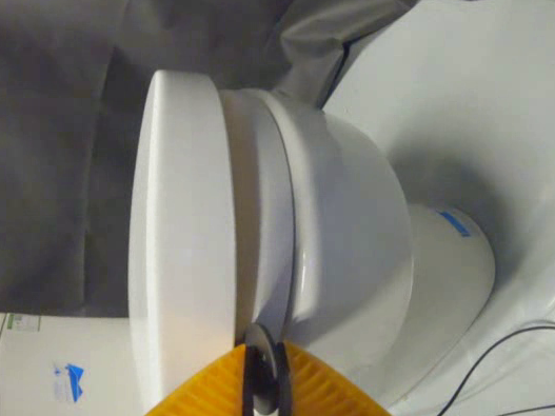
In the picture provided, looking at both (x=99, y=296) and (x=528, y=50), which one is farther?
(x=99, y=296)

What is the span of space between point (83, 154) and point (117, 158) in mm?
101

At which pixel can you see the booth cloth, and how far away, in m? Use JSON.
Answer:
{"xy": [38, 144], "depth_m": 0.714}

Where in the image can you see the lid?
(180, 229)

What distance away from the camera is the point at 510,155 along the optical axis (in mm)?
367

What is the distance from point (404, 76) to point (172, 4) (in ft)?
1.875

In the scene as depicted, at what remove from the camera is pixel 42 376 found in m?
0.371

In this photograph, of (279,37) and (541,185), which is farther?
(279,37)

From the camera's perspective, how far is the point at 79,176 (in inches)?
32.76

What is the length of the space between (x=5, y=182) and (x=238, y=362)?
3.050 ft

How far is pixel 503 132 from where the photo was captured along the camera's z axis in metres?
0.378

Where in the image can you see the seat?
(251,197)

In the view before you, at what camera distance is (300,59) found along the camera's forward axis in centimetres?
79.0

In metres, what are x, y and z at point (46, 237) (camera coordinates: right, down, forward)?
(-0.691, 0.099, 0.844)

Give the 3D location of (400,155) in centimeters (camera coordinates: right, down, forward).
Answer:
(22.1, -10.9, 57.6)

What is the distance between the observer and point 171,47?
2.408ft

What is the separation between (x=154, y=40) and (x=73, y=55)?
21.3 cm

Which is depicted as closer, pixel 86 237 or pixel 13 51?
pixel 13 51

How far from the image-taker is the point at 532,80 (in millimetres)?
328

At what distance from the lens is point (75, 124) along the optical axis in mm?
755
